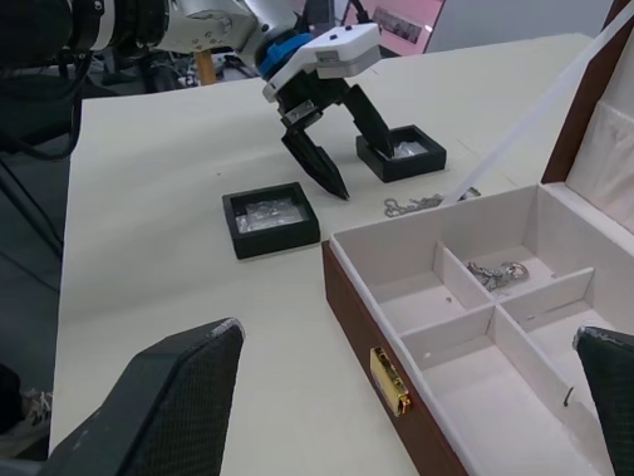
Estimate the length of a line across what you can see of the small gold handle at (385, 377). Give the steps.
Physical size: about 3.5 cm
Opposite edges: (370, 351), (405, 411)
Size in the image = sqrt((405 - 370)^2 + (411 - 351)^2) = 69 px
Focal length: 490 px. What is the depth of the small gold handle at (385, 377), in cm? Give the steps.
Distance from the camera = focal length * physical size / size in the image = 490 * 3.5 / 69 = 24.9 cm
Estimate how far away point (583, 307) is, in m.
0.325
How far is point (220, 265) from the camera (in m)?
0.374
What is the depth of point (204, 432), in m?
0.078
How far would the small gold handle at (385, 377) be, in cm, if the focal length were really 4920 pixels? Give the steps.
Distance from the camera = focal length * physical size / size in the image = 4920 * 3.5 / 69 = 249.6 cm
